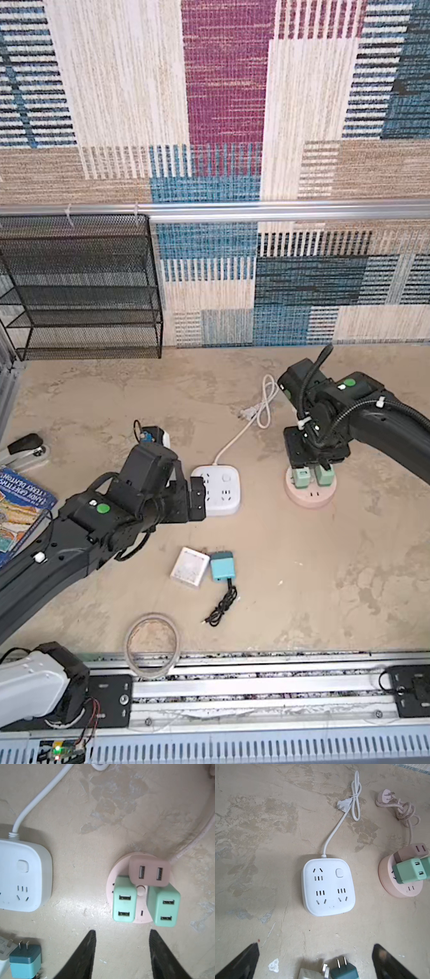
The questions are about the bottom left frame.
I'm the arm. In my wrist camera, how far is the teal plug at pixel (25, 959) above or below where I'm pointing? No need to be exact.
13 centimeters down
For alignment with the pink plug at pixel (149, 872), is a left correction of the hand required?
no
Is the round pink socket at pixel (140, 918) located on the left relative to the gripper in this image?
no
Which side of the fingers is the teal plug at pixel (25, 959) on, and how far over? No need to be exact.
16 centimeters to the left
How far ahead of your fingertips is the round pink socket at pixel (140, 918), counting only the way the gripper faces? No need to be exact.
7 centimeters
